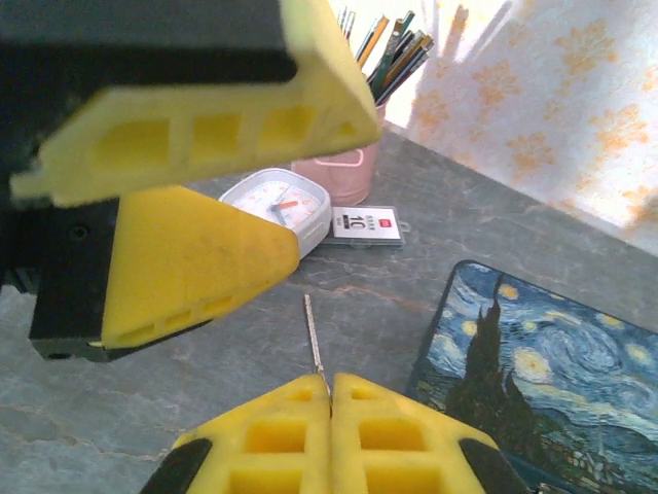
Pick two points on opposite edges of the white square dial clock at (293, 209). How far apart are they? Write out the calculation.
True size ~ 9.5 cm
Edges: (248, 177), (327, 233)
Size in the image = sqrt((327 - 248)**2 + (233 - 177)**2) = 97 px
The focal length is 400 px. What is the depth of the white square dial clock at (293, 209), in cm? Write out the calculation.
Depth = focal length * true size / size in the image = 400 * 9.5 / 97 = 39.2 cm
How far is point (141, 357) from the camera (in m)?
0.294
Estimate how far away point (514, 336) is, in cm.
25.1
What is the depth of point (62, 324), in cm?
10.0
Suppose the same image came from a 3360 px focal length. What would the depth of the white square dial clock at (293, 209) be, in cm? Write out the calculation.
Depth = focal length * true size / size in the image = 3360 * 9.5 / 97 = 329.1 cm
